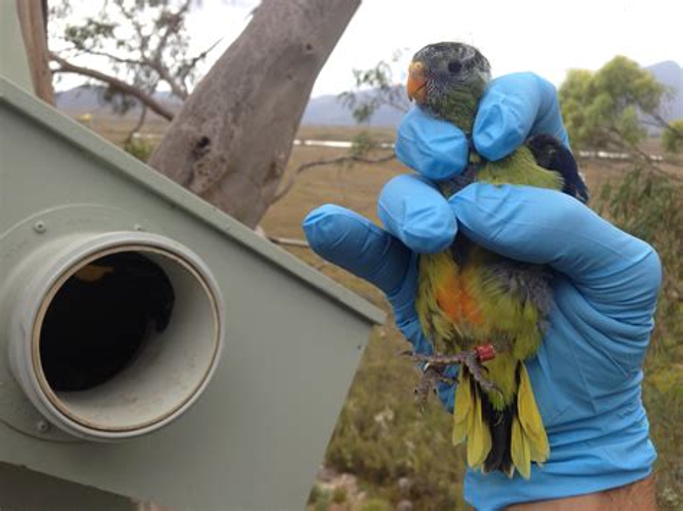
Please check if the white pvc pipe near (154, 359)'s width goes beyond 10 cm.
nope
Teleop here, how wide is the parrot near (484, 284) so I can set the jaws? Roughly is fine.
5 cm, roughly.
From end to end, how long is the parrot near (484, 284)? Roughly is fine.
It's 15 cm long.
What's the range from the camera to the white pvc pipe near (154, 359)? Roughly is fine.
Depth: 40 cm.
